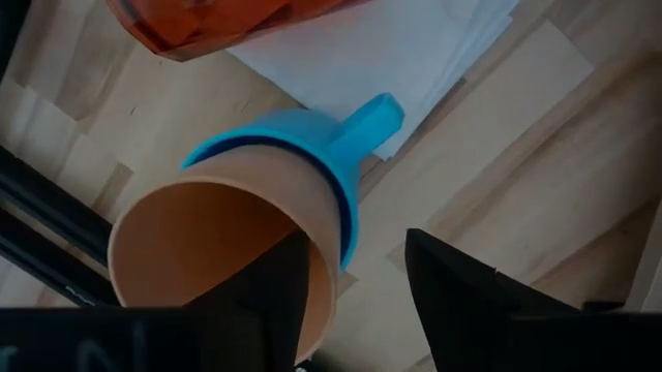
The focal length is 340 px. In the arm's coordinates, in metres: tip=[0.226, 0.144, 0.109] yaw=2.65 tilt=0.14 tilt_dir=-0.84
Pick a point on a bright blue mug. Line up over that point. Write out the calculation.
Bright blue mug: at (334, 144)
Where the gripper would land: (373, 161)
Error right in the picture ≈ -0.016 m
Error up in the picture ≈ 0.026 m
Picture right, in the arm's axes = (cos(yaw), sin(yaw)) = (cos(2.65), sin(2.65)) = (-0.882, 0.472)
Picture up, in the arm's axes = (-sin(yaw), cos(yaw)) = (-0.472, -0.882)
Move = error right × picture right + error up × picture up = -0.016 × (-0.882, 0.472) + 0.026 × (-0.472, -0.882) = (0.002, -0.030) m
Target = tip + move = (0.226, 0.144) + (0.002, -0.030) = (0.228, 0.114) m
Distance to move = √(0.002² + (-0.030)²) = 0.030 m
Already lined up (within 0.02 m)? 0.030 ≥ 0.02, so no
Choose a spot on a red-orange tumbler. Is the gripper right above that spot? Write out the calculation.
Red-orange tumbler: at (184, 29)
Where the gripper would land: (373, 161)
Error right in the picture ≈ -0.088 m
Error up in the picture ≈ 0.076 m
Picture right, in the arm's axes = (cos(yaw), sin(yaw)) = (cos(2.65), sin(2.65)) = (-0.882, 0.472)
Picture up, in the arm's axes = (-sin(yaw), cos(yaw)) = (-0.472, -0.882)
Move = error right × picture right + error up × picture up = -0.088 × (-0.882, 0.472) + 0.076 × (-0.472, -0.882) = (0.042, -0.109) m
Target = tip + move = (0.226, 0.144) + (0.042, -0.109) = (0.268, 0.035) m
Distance to move = √(0.042² + (-0.109)²) = 0.117 m
Lined up (within 0.02 m)? 0.117 ≥ 0.02, so no
